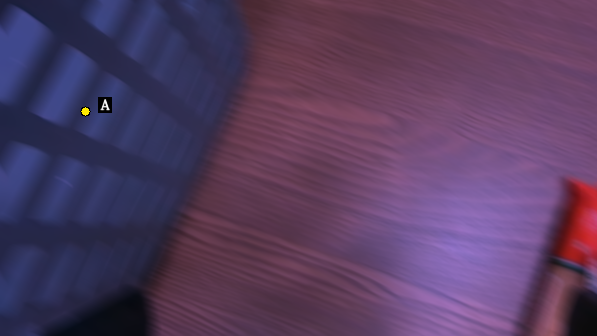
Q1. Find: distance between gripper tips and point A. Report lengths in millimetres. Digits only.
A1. 128

